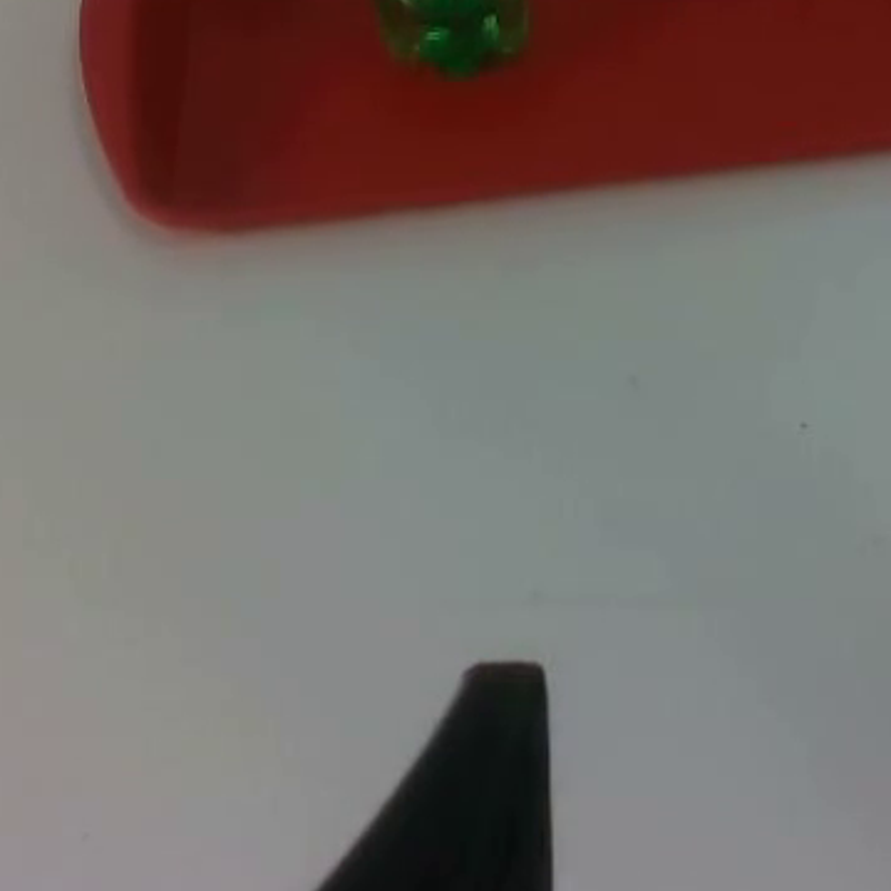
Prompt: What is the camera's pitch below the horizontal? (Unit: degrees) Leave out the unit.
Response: 53

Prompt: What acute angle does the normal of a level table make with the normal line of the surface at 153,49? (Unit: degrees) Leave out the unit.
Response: 62

